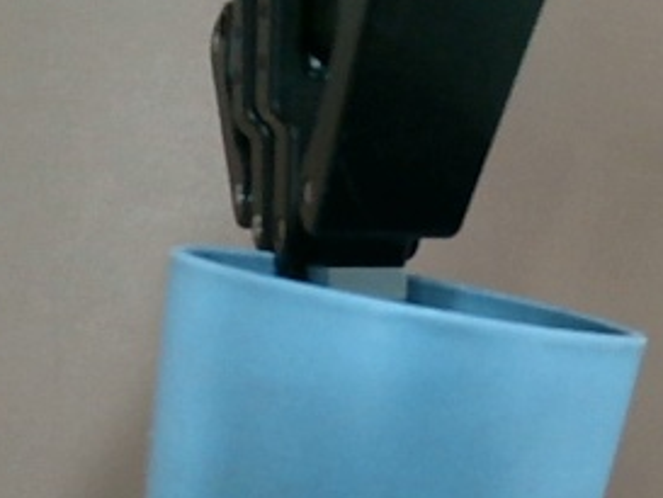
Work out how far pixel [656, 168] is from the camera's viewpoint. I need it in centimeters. 75.5 cm
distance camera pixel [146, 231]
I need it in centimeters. 65.9 cm
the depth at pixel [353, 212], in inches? 6.8 in
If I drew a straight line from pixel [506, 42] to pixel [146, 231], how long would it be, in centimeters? 52.3 cm
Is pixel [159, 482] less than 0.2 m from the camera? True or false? True
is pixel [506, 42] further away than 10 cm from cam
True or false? True
